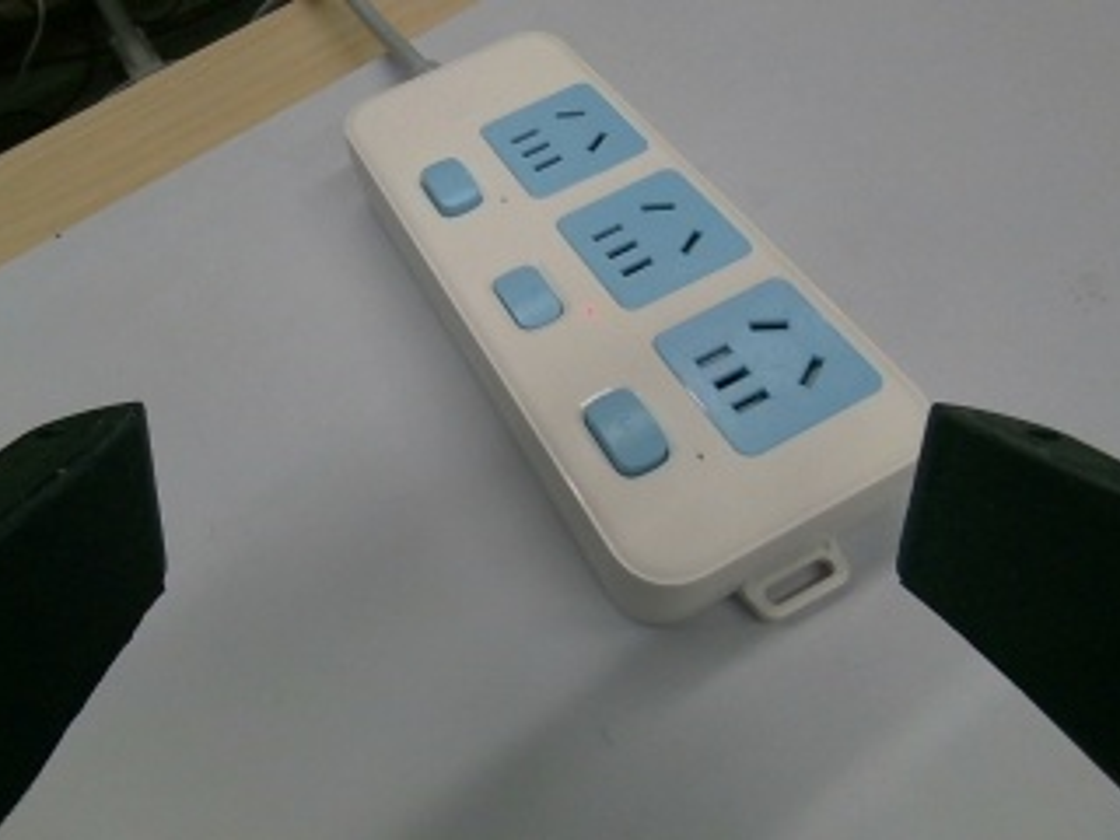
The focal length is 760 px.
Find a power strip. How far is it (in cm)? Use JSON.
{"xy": [715, 414], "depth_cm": 15.4}
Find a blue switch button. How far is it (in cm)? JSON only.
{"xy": [617, 418], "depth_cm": 15.5}
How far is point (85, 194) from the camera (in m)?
0.306
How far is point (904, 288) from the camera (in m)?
0.197
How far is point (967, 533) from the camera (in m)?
0.084
